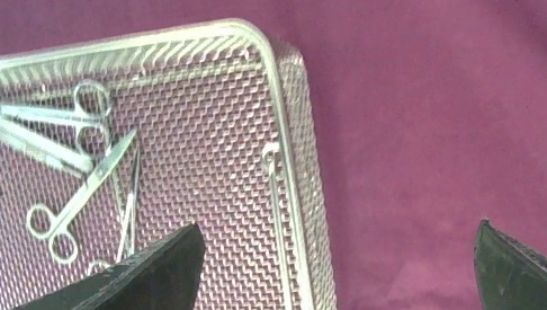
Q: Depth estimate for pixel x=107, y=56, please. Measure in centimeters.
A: Maybe 32.5 cm.
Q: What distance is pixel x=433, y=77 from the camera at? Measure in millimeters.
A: About 288 mm from the camera.
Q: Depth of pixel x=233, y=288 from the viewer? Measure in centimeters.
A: That's 36.1 cm.
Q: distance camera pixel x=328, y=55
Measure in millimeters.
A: It's roughly 312 mm from the lens.
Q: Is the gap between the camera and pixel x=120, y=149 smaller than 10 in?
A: Nope
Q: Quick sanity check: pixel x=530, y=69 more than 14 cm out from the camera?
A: Yep
